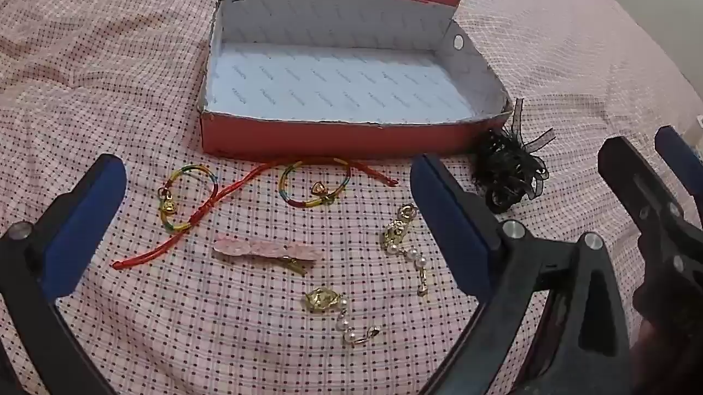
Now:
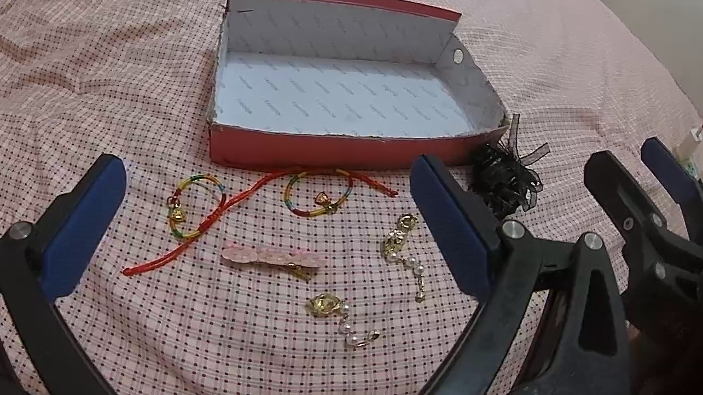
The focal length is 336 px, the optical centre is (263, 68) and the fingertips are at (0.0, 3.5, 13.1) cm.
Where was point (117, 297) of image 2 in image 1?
[105, 291]
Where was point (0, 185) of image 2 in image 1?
out of view
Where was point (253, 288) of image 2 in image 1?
[246, 282]
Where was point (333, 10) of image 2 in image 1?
out of view
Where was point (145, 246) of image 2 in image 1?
[136, 239]
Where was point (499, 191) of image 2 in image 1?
[504, 179]
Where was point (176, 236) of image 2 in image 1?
[167, 228]
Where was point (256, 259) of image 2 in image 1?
[249, 252]
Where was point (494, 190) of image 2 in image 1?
[498, 178]
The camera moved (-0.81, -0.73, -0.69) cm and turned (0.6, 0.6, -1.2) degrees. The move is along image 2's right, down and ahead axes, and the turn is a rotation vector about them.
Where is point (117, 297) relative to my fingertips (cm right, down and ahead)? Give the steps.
Match in image 1: (105, 291)
Lens distortion: too large to triangulate
Depth by eye ≈ 15.1 cm
Right of the camera ≈ -8.7 cm
Down from the camera ≈ 13.6 cm
Offset = (right, down, depth) − fingertips = (-8.7, 13.6, 15.1) − (0.0, 3.5, 13.1) = (-8.7, 10.1, 2.0) cm
Between the fingers? no
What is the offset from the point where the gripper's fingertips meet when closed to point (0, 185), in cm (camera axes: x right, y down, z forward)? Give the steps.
Match in image 1: out of view, so can't triangulate
Depth by eye ≈ 19.1 cm
Right of the camera ≈ -20.6 cm
Down from the camera ≈ 9.1 cm
Offset = (right, down, depth) − fingertips = (-20.6, 9.1, 19.1) − (0.0, 3.5, 13.1) = (-20.6, 5.6, 6.0) cm
Between the fingers? no
